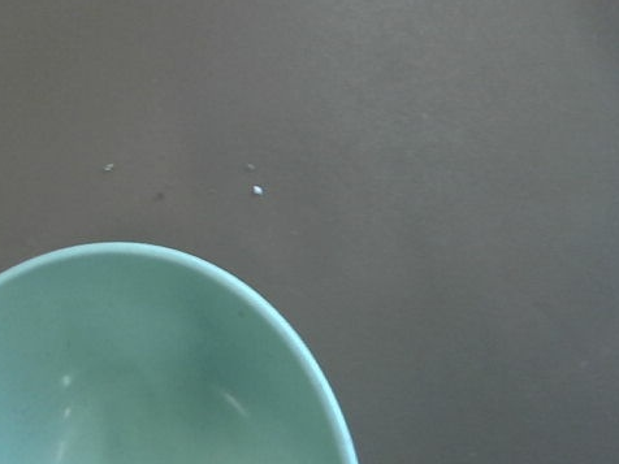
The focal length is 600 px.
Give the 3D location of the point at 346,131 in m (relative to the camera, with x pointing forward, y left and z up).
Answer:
(0.210, -0.013, 0.035)

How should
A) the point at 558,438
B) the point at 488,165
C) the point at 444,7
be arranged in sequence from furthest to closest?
1. the point at 444,7
2. the point at 488,165
3. the point at 558,438

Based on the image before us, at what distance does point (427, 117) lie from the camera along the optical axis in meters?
0.21

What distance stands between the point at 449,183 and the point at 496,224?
0.064 ft

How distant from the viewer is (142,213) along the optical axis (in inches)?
8.51

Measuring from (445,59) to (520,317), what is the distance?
0.09 m

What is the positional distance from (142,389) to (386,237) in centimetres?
9.0

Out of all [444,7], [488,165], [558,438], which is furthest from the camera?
[444,7]

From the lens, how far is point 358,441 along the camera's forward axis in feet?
0.59

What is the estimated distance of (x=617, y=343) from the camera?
0.570 feet

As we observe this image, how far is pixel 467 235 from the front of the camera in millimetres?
191

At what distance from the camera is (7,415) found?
0.17 m

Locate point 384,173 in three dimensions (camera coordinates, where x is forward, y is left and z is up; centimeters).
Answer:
(20.3, -2.5, 2.0)

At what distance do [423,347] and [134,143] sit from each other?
0.13m

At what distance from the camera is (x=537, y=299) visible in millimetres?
181

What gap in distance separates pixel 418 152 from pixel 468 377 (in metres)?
0.07

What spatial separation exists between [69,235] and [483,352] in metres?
0.15

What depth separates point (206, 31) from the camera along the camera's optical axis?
23.6 cm

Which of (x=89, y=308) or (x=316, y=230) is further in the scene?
(x=316, y=230)

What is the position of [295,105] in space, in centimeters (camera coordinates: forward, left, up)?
(21.8, 0.5, 4.6)

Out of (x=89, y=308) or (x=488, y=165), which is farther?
(x=488, y=165)

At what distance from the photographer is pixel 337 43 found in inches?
8.75

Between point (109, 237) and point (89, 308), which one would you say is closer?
point (89, 308)
